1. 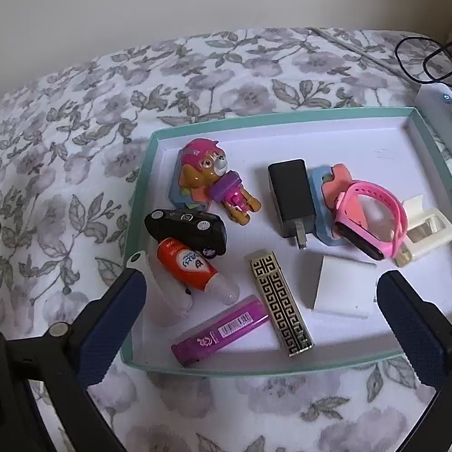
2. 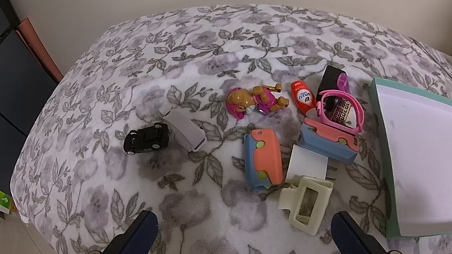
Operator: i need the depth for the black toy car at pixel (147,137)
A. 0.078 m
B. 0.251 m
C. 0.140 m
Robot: B
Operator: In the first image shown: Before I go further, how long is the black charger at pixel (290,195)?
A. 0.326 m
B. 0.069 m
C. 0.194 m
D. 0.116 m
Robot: B
